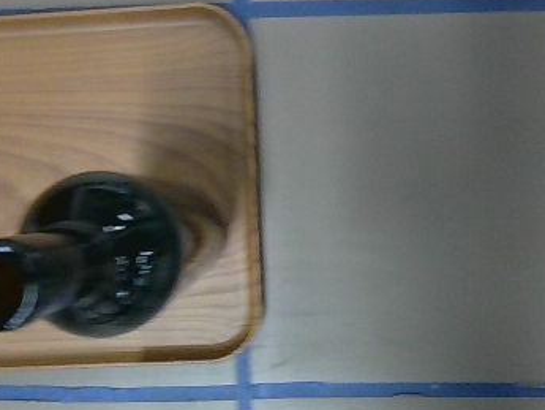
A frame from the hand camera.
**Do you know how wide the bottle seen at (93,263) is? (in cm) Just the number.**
7.0

